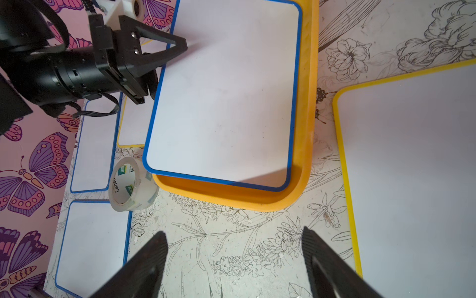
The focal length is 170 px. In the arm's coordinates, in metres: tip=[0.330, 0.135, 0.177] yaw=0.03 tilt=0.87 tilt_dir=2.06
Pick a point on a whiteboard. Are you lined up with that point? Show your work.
Whiteboard: at (220, 134)
Spot straight below the gripper: (289, 216)
Offset right in the picture ≈ -0.064 m
Offset up in the picture ≈ 0.097 m
Picture right, in the arm's axes = (cos(yaw), sin(yaw)) = (cos(0.03), sin(0.03)) = (1.000, 0.030)
Picture up, in the arm's axes = (-sin(yaw), cos(yaw)) = (-0.030, 1.000)
Move = offset right · picture right + offset up · picture up = -0.064 · (1.000, 0.030) + 0.097 · (-0.030, 1.000) = (-0.067, 0.095) m
Target = tip + move = (0.330, 0.135) + (-0.067, 0.095) = (0.263, 0.230) m
Distance to move = √((-0.067)² + 0.095²) = 0.116 m
Lined up (within 0.02 m)? 0.116 ≥ 0.02, so no
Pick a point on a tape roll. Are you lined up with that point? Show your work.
Tape roll: at (139, 199)
Spot straight below the gripper: (289, 216)
Offset right in the picture ≈ -0.281 m
Offset up in the picture ≈ 0.020 m
Picture right, in the arm's axes = (cos(yaw), sin(yaw)) = (cos(0.03), sin(0.03)) = (1.000, 0.030)
Picture up, in the arm's axes = (-sin(yaw), cos(yaw)) = (-0.030, 1.000)
Move = offset right · picture right + offset up · picture up = -0.281 · (1.000, 0.030) + 0.020 · (-0.030, 1.000) = (-0.282, 0.012) m
Target = tip + move = (0.330, 0.135) + (-0.282, 0.012) = (0.048, 0.147) m
Distance to move = √((-0.282)² + 0.012²) = 0.282 m
Lined up (within 0.02 m)? 0.282 ≥ 0.02, so no
